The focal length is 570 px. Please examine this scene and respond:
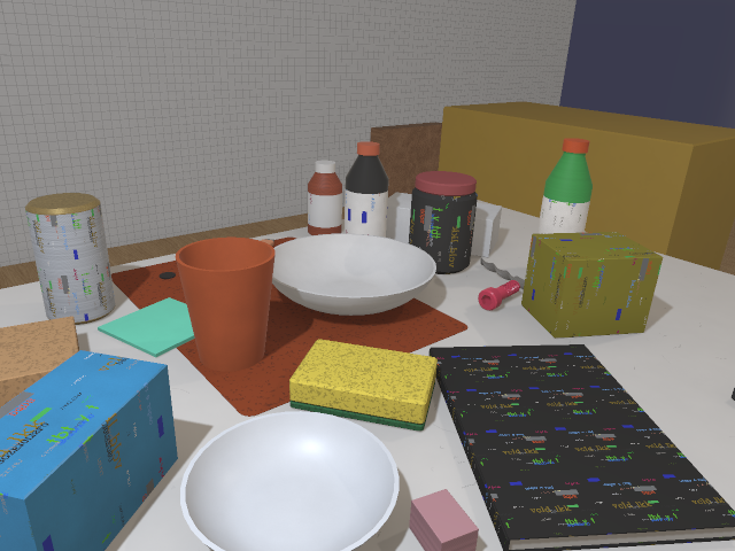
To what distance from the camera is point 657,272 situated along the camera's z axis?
0.585m

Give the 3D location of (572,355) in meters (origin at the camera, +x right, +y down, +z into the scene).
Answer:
(0.193, 0.075, 0.539)

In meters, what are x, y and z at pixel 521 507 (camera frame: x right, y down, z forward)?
(0.097, 0.146, 0.361)

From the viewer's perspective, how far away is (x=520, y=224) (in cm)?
96.0

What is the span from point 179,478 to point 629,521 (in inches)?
11.49

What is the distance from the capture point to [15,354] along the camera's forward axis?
0.474 metres

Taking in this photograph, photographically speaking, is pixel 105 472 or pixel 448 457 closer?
pixel 105 472

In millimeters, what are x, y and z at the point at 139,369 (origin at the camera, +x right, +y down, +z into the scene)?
(-147, 60, 369)

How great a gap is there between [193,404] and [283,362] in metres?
0.094

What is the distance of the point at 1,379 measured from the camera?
0.440m

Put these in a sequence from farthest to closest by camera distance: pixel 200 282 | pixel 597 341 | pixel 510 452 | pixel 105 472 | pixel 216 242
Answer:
pixel 597 341 → pixel 216 242 → pixel 200 282 → pixel 510 452 → pixel 105 472

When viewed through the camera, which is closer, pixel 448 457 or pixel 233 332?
pixel 448 457

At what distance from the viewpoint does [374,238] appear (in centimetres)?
73.3

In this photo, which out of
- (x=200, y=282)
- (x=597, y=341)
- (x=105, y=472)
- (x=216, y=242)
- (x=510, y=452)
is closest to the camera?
(x=105, y=472)

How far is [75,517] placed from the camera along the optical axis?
303 mm

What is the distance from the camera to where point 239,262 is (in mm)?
542

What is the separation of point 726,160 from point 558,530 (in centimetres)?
144.3

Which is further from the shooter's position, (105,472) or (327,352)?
(327,352)

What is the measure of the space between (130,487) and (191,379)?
154mm

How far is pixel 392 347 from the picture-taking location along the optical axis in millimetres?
564

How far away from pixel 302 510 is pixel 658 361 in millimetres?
386

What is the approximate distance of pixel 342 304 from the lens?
0.568 meters

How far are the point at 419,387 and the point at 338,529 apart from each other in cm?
13.6
